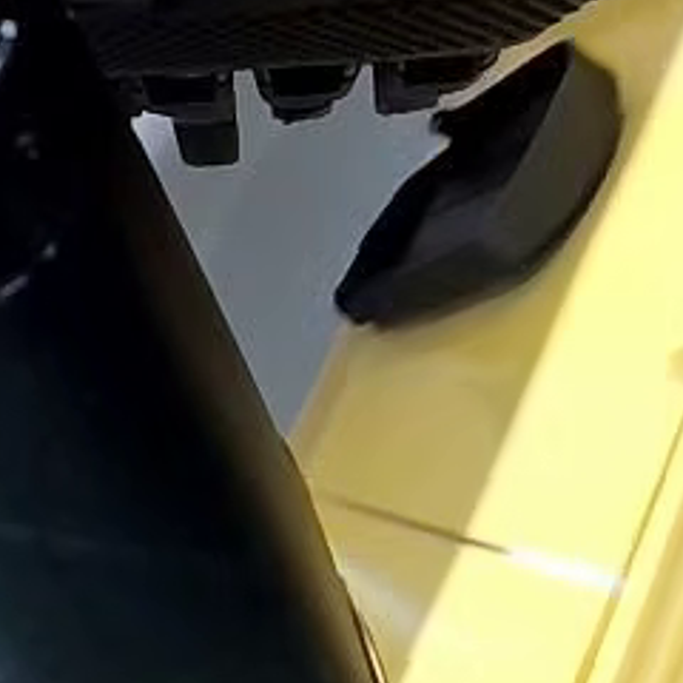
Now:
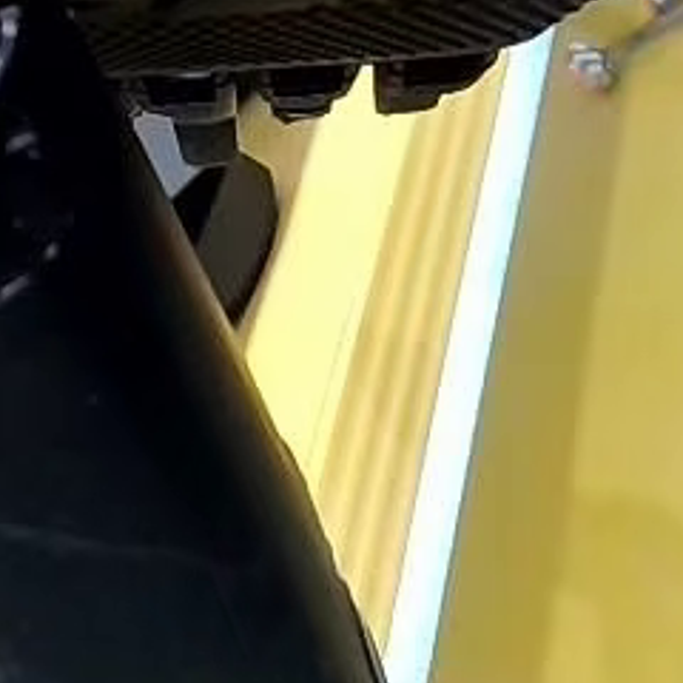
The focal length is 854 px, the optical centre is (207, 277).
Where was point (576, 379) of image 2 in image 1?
out of view
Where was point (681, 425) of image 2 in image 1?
out of view
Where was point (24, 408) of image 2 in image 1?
on the gripper
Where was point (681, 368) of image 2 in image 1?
out of view
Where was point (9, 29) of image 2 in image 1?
on the gripper
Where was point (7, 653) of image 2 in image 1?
on the gripper
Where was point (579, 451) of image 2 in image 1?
out of view
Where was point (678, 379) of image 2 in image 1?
out of view
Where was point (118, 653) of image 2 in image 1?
on the gripper
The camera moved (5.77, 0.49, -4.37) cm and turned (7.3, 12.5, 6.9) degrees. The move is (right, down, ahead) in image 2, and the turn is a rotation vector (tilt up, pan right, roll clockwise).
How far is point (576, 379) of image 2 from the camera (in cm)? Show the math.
Match in image 1: out of view, so can't triangulate
Depth ~ 70.7 cm
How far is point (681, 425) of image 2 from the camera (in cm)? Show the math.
Match in image 1: out of view, so can't triangulate
Depth ~ 61.0 cm
